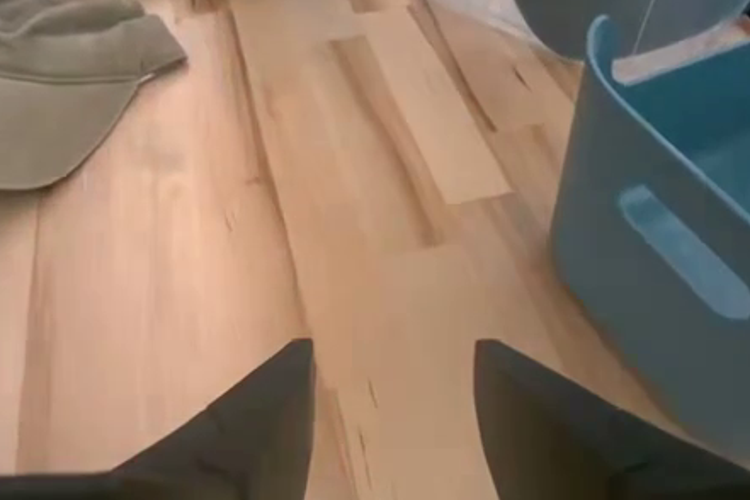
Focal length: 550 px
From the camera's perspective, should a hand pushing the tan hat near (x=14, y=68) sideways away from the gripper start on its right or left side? right
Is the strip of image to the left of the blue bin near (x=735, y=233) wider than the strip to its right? yes
